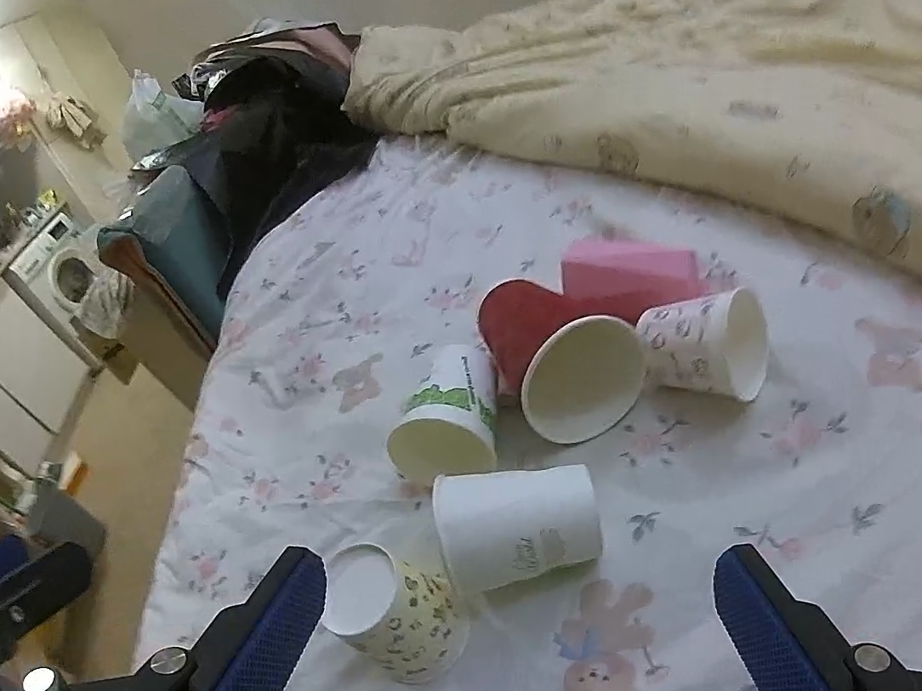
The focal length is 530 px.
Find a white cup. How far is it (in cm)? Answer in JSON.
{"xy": [504, 527], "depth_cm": 25.4}
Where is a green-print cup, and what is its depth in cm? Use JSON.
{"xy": [447, 427], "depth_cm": 31.0}
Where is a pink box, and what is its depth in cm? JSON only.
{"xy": [613, 278], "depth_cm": 36.5}
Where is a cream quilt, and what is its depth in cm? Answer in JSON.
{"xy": [878, 101], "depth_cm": 36.4}
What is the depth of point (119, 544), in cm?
118.7
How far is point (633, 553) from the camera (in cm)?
28.1
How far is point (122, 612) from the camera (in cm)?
101.1
